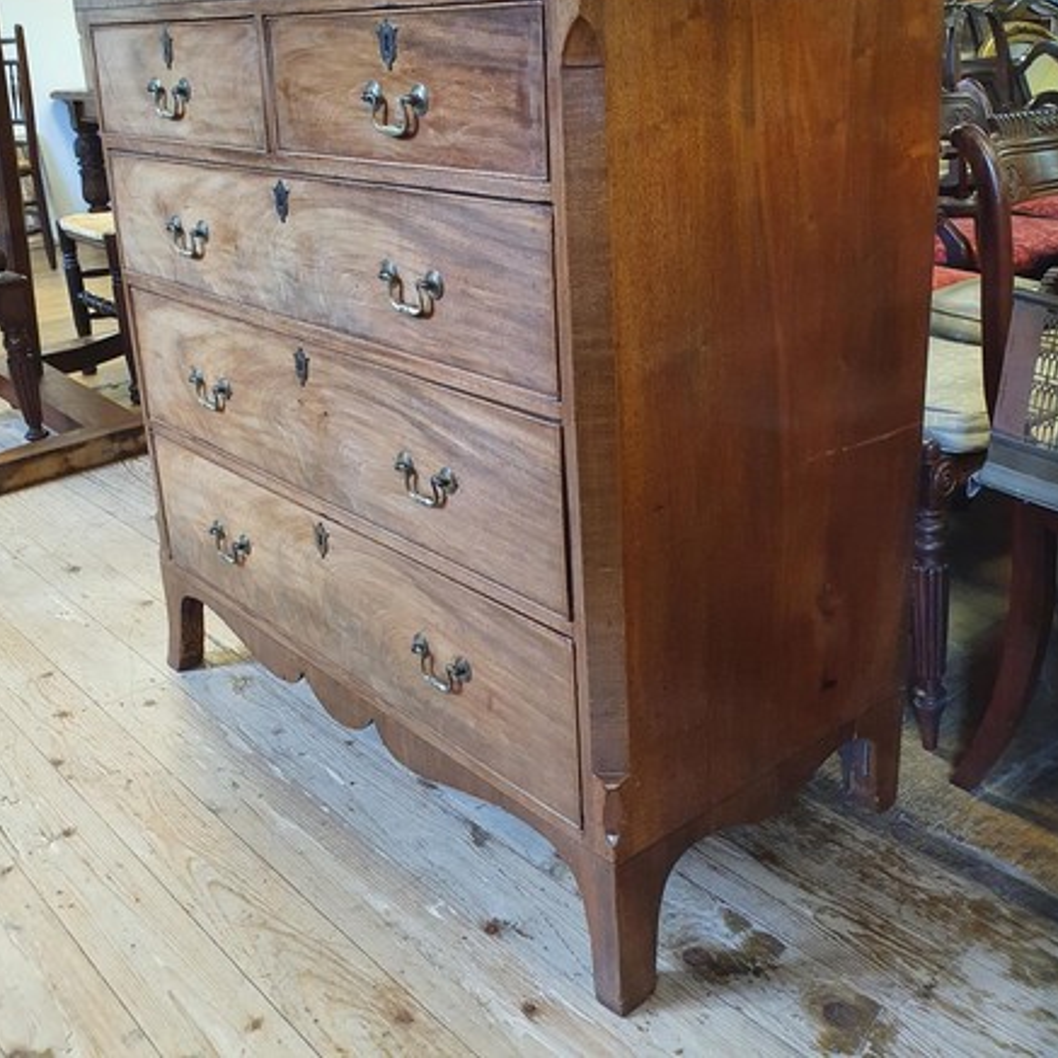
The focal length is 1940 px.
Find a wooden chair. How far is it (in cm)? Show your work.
Location: (984, 340)
Opposite edges: (926, 746), (1056, 112)
Apparent size = √((1056 − 926)² + (746 − 112)²) = 647 px
Real size ≈ 83.8 cm
Distance = focal length × real size ÷ apparent size = 1940 × 83.8 ÷ 647 = 251.3 cm
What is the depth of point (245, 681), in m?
2.912
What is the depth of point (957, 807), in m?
2.519
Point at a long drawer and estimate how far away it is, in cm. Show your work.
Location: (354, 257)
Opposite edges: (117, 199), (553, 311)
Apparent size = √((553 − 117)² + (311 − 199)²) = 450 px
Real size ≈ 51.5 cm
Distance = focal length × real size ÷ apparent size = 1940 × 51.5 ÷ 450 = 222.0 cm
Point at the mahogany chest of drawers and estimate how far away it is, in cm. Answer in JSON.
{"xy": [543, 364], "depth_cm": 202.2}
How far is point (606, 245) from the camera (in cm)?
195.4
